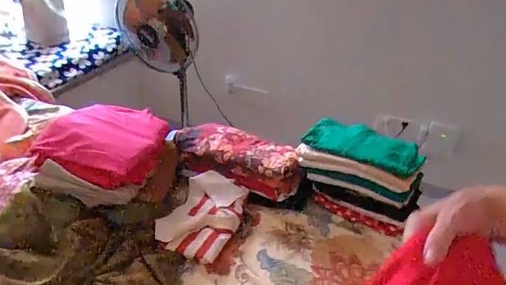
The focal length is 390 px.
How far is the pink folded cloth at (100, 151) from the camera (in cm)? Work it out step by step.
Opposite edges: (31, 145), (163, 145)
True size ~ 30.2 cm
Size in the image = 163 - 31 = 132 px
Depth = focal length * true size / size in the image = 390 * 30.2 / 132 = 89.2 cm
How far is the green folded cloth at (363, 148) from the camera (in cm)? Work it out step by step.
Opposite edges: (311, 127), (423, 164)
True size ~ 27.8 cm
Size in the image = sqrt((423 - 311)**2 + (164 - 127)**2) = 118 px
Depth = focal length * true size / size in the image = 390 * 27.8 / 118 = 91.9 cm
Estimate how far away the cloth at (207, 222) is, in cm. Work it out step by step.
Opposite edges: (230, 179), (176, 252)
True size ~ 20.7 cm
Size in the image = sqrt((230 - 176)**2 + (252 - 179)**2) = 91 px
Depth = focal length * true size / size in the image = 390 * 20.7 / 91 = 88.7 cm
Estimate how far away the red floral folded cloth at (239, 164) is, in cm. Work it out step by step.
Opposite edges: (175, 133), (301, 179)
True size ~ 35.4 cm
Size in the image = sqrt((301 - 175)**2 + (179 - 133)**2) = 134 px
Depth = focal length * true size / size in the image = 390 * 35.4 / 134 = 103.0 cm
